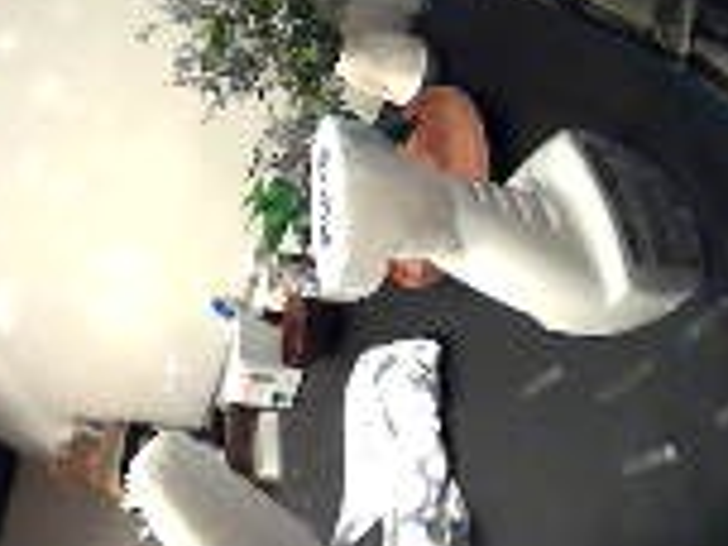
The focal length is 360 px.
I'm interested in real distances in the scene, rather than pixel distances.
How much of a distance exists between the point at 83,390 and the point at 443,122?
2.205 meters

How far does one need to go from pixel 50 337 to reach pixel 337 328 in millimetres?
1386

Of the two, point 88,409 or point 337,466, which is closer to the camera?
point 337,466

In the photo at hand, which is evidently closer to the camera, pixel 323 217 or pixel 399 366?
pixel 323 217

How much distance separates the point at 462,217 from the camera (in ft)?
0.471

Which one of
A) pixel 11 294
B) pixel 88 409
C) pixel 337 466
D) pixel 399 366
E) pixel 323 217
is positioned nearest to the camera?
pixel 323 217

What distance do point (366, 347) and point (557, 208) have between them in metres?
0.522

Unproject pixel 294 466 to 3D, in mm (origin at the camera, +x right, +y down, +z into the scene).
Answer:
(-141, 486, 862)

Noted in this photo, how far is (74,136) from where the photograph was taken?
2.086ft

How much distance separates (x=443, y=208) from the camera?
0.462 feet

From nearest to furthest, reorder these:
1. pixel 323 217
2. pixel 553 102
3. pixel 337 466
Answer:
pixel 323 217 → pixel 553 102 → pixel 337 466

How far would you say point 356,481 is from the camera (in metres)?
0.560

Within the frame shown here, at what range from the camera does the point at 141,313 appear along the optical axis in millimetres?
1185

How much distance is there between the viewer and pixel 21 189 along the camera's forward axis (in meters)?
0.689

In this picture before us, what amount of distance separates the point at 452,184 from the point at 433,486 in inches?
14.59

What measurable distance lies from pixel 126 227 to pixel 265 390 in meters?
0.608

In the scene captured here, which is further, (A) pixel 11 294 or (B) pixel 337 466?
(A) pixel 11 294

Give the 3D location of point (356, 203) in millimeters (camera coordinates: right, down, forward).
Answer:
(-2, -23, 124)

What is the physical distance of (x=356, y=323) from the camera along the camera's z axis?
0.702 meters

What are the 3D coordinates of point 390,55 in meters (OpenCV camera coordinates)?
(0.052, -0.288, 0.446)

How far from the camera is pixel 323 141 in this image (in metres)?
0.148

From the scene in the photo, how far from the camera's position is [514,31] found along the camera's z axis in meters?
0.354

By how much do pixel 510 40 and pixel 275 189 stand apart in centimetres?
42.2
